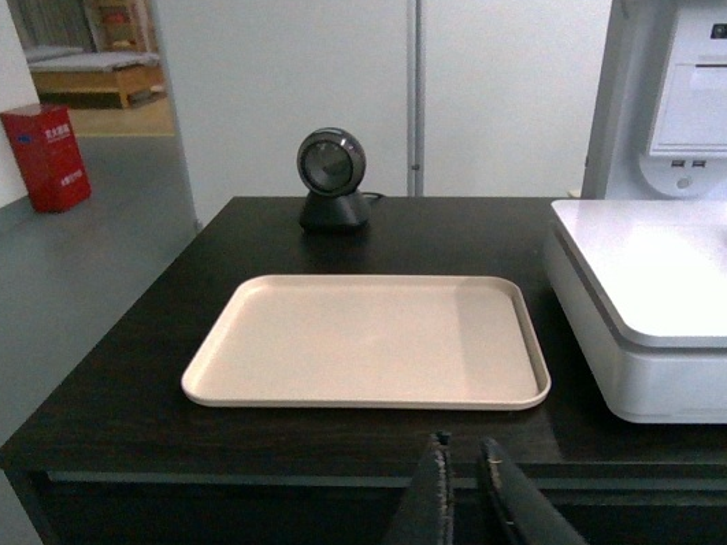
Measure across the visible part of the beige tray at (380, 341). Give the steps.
Physical span ≈ 30.3 cm
Opposite edges: (206, 339), (537, 343)
Span in pixels = √((537 − 206)² + (343 − 339)²) = 331 px
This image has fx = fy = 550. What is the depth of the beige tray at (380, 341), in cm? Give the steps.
Distance from the camera = focal length × physical span / span in pixels = 550 × 30.3 / 331 = 50.3 cm
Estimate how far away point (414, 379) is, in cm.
46.7
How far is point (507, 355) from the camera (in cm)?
49.5
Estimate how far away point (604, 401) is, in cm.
43.9
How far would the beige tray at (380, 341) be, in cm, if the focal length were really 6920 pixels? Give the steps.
Distance from the camera = focal length × physical span / span in pixels = 6920 × 30.3 / 331 = 633.5 cm
